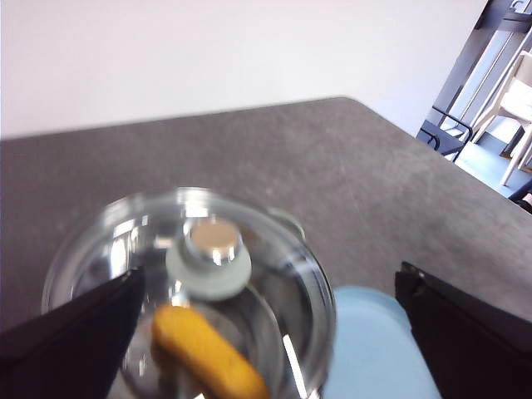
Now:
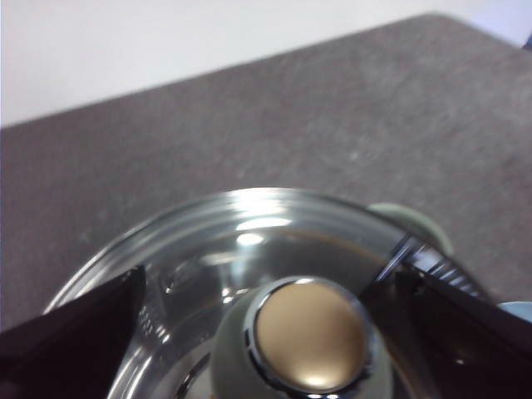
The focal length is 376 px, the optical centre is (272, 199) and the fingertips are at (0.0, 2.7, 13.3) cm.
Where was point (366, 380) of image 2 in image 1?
[237, 256]
